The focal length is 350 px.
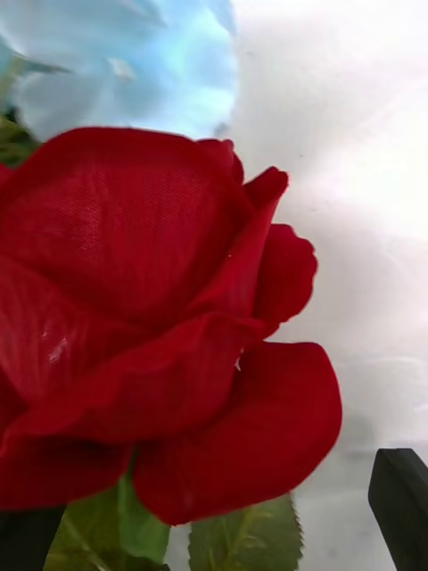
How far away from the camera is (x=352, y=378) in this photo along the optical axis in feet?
0.355

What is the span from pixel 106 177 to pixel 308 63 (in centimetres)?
7.9

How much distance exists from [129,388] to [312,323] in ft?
0.209

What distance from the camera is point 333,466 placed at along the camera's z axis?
110 millimetres

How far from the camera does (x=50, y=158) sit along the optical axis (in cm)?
7.2

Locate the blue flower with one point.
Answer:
[124,62]

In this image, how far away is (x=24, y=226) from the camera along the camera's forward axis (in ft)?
0.236

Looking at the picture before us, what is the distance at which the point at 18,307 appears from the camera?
0.071 m

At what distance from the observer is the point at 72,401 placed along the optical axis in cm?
7.0

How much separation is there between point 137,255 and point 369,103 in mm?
86

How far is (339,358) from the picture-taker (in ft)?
0.358

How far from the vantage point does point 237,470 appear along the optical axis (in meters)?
0.077

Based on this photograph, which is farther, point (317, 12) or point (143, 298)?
point (317, 12)

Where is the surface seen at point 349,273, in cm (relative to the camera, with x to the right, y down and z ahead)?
(4.3, -0.4, 10.8)

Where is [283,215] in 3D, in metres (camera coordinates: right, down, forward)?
(0.023, -0.023, 0.111)

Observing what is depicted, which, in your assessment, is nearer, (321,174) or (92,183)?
(92,183)

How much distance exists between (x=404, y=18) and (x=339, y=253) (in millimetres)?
72

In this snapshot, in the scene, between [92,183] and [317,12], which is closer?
[92,183]
